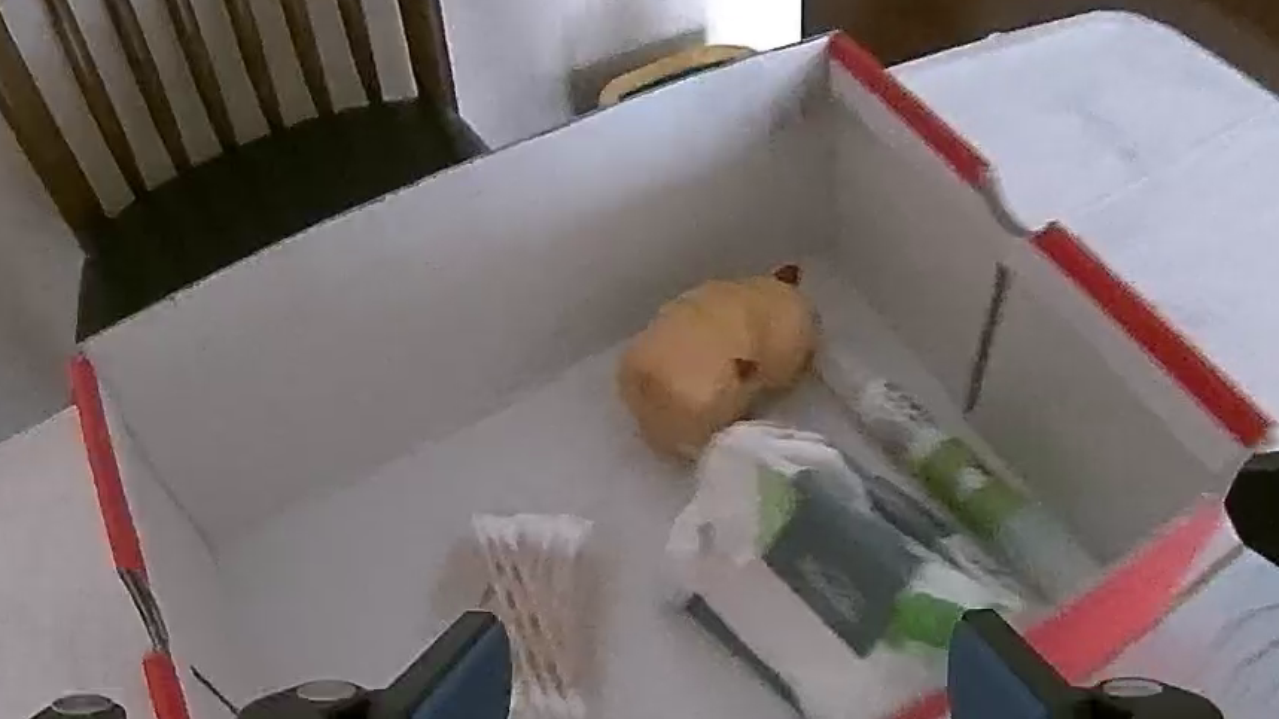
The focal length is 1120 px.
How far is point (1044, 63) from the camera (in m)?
0.541
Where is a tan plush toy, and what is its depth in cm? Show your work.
Pixel: (721, 366)
Endpoints: (630, 416), (804, 292)
Span in pixels = sqrt((804 - 630)**2 + (416 - 292)**2) = 214 px
Actual span ~ 7.4 cm
Distance = focal length * actual span / span in pixels = 1120 * 7.4 / 214 = 38.7 cm
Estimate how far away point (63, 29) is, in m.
0.852
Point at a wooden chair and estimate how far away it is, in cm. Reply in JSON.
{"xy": [222, 2], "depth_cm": 94.1}
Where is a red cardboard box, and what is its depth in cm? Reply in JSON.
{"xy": [1130, 352], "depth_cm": 30.0}
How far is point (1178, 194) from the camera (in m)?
0.479
